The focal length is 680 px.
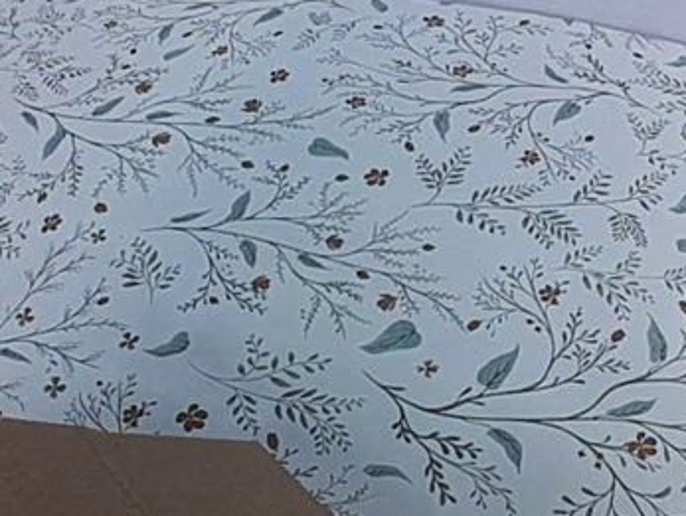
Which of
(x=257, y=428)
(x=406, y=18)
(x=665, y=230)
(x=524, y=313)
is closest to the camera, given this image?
(x=257, y=428)

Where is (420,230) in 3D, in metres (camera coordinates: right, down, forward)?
(0.049, -0.017, 0.424)

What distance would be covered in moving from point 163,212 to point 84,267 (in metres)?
0.07

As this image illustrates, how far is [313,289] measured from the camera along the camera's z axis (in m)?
0.40

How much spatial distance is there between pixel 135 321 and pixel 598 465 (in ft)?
0.92

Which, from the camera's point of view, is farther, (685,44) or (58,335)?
(685,44)

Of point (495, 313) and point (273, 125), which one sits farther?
point (273, 125)

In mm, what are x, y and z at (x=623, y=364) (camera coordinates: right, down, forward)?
(157, 60, 353)

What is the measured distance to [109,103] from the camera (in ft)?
1.76

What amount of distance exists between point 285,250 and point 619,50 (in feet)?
1.10

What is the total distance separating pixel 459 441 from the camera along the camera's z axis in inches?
13.28

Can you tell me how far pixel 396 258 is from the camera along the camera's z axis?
0.41 metres

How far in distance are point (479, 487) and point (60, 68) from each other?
51.5 centimetres

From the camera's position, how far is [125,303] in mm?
410

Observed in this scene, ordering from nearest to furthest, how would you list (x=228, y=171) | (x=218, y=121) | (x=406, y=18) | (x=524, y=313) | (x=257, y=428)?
(x=257, y=428), (x=524, y=313), (x=228, y=171), (x=218, y=121), (x=406, y=18)

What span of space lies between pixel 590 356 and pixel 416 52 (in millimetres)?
298

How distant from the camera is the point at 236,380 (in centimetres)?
37.1

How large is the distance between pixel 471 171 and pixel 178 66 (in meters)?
0.27

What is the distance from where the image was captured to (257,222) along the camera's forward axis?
43.9 cm

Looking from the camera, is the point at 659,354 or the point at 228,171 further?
the point at 228,171

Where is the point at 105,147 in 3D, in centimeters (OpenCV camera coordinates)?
(-18.6, -8.6, 50.2)

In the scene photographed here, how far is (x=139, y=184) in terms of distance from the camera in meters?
0.47

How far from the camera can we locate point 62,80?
568 mm
